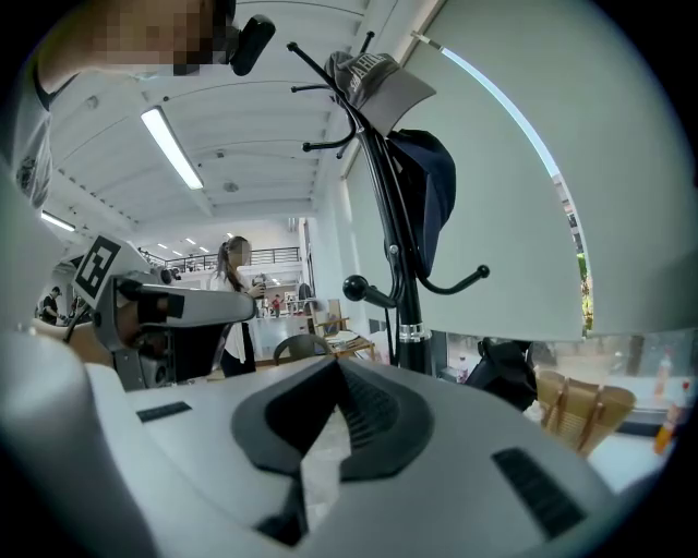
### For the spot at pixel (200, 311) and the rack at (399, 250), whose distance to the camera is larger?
the rack at (399, 250)

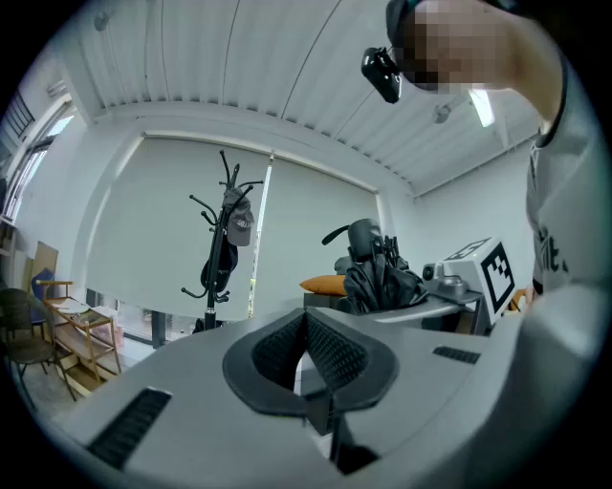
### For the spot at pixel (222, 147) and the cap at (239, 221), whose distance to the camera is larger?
the spot at pixel (222, 147)

